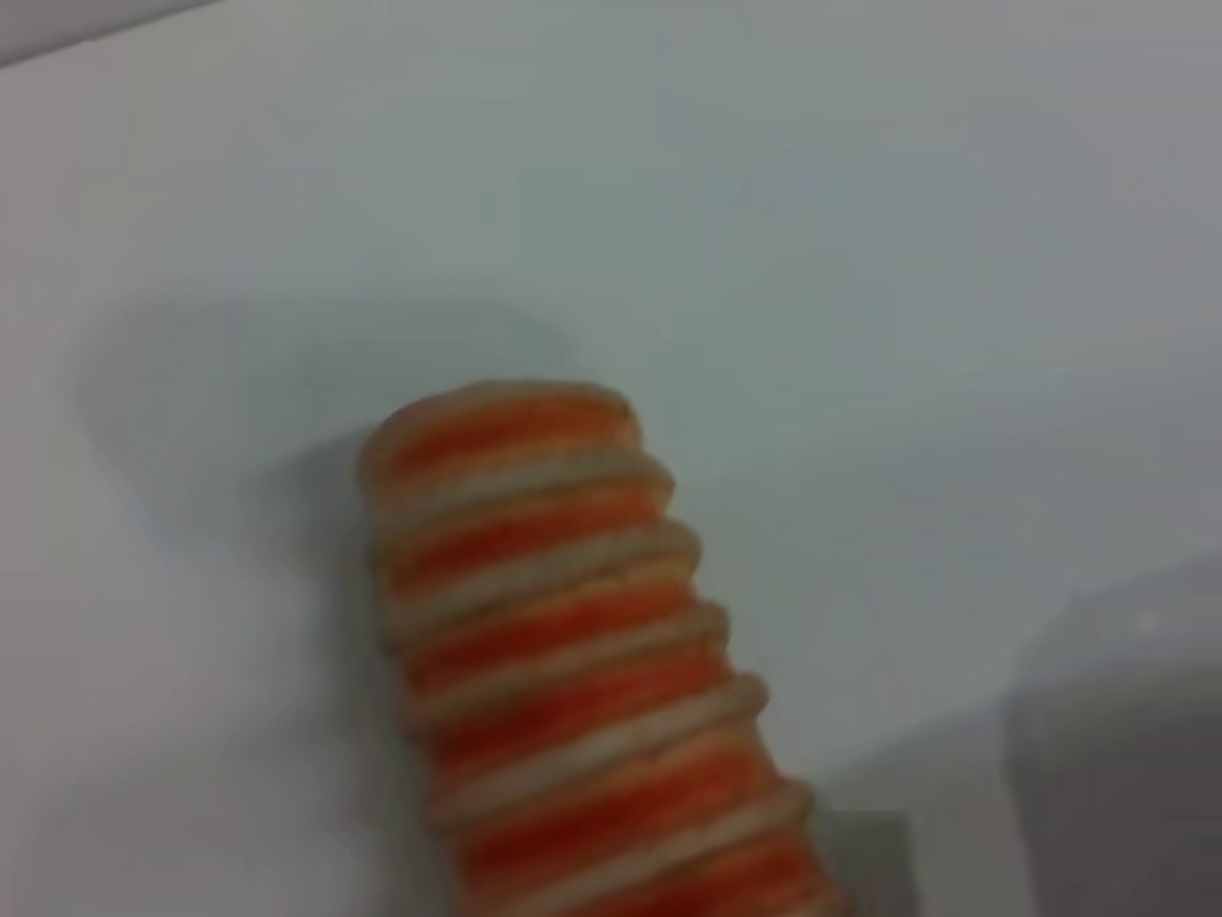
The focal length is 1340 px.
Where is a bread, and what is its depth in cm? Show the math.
Location: (582, 677)
Opposite edges: (408, 730), (727, 626)
Apparent span = √((727 - 408)² + (730 - 626)²) = 336 px
True span ≈ 5.9 cm
Distance from the camera = focal length · true span / apparent span = 1340 · 5.9 / 336 = 23.5 cm
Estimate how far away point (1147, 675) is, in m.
0.270
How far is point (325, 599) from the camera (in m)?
0.266
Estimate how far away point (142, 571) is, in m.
0.266
